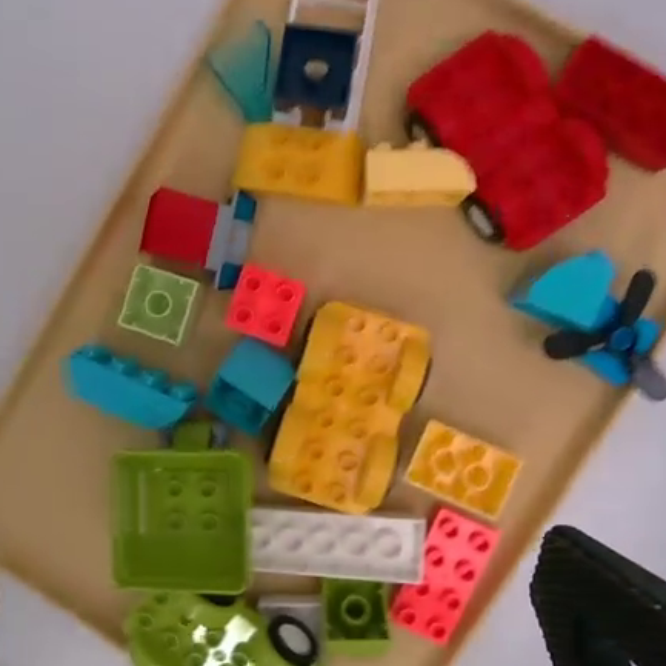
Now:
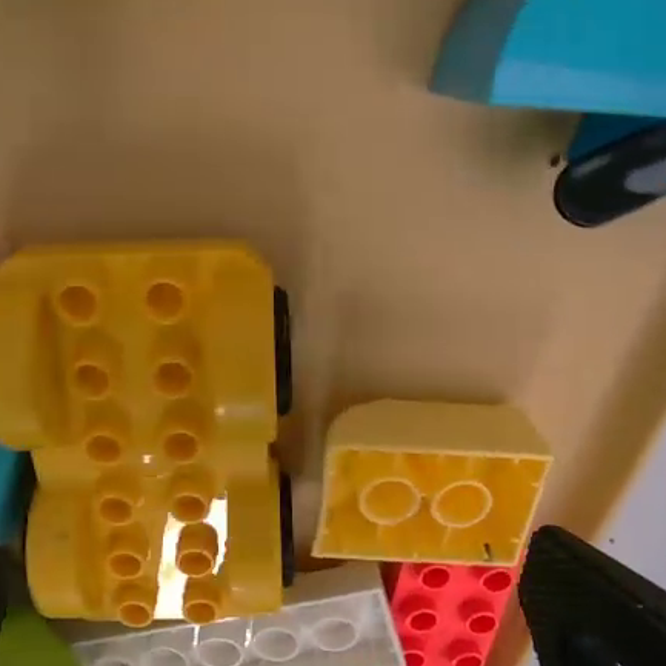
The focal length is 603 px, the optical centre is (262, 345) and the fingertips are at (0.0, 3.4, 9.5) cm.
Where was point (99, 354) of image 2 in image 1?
[355, 348]
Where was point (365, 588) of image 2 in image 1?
[417, 519]
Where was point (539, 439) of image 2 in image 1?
[517, 454]
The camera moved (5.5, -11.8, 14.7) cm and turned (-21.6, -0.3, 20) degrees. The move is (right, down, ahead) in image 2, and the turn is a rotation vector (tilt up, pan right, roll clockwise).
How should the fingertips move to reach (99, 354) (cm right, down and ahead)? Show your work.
Same point in image 1: (355, 348)
Lens distortion: small
With the camera's turn undone = (355, 348) rotated by (21.6, 0.3, -20) degrees = (319, 78)
Shift in y = 78 - 354 = -276 px
Pixels from centre = 78 - 345 = -267 px
Depth = (focal length * move down - pixels from centre * move ahead) / shift = (603 * (-11.8) - (-267) * 14.7) / (-276) = (-7115.4 - (-3924.9)) / (-276) = -3190.5 / (-276) = 11.6 cm
Right of the camera = (x - centre x) * depth / focal length = (99 - 262) * 11.6 / 603 = -3.1 cm
Down from the camera = (y - centre y) * depth / focal length = (354 - 345) * 11.6 / 603 = 0.2 cm
Offset = (right, down, depth) - fingertips = (-3.1, 0.2, 11.6) - (0.0, 3.4, 9.5) = (-3.1, -3.2, 2.1) cm
Is that point where the fingertips would close? no
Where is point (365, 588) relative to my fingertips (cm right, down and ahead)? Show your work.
Same point in image 1: (417, 519)
Lens distortion: small
With the camera's turn undone = (417, 519) rotated by (21.6, 0.3, -20) degrees = (428, 229)
Shift in y = 229 - 588 = -359 px
Pixels from centre = 229 - 345 = -116 px
Depth = (focal length * move down - pixels from centre * move ahead) / shift = (603 * (-11.8) - (-116) * 14.7) / (-359) = (-7115.4 - (-1705.2)) / (-359) = -5410.2 / (-359) = 15.1 cm
Right of the camera = (x - centre x) * depth / focal length = (365 - 262) * 15.1 / 603 = 2.6 cm
Down from the camera = (y - centre y) * depth / focal length = (588 - 345) * 15.1 / 603 = 6.1 cm
Offset = (right, down, depth) - fingertips = (2.6, 6.1, 15.1) - (0.0, 3.4, 9.5) = (2.6, 2.7, 5.6) cm
Is that point where the fingertips would close? no
